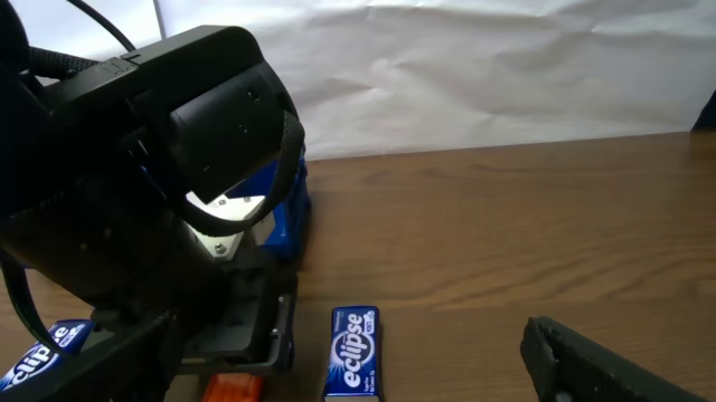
The surface at (622,36) is farther from the camera than the surface at (696,274) by 0.190m.
Looking through the camera, the surface at (501,76) is about 0.549m away.
Between the surface at (622,36) and the surface at (399,302), the distance is 0.511m.
Seen from the camera, the surface at (648,204) lies at a depth of 0.431m.
In terms of distance to the camera, between the surface at (631,88) and the surface at (497,371) the larger belongs to the surface at (631,88).
The camera is separated from the surface at (399,302) by 0.333m.
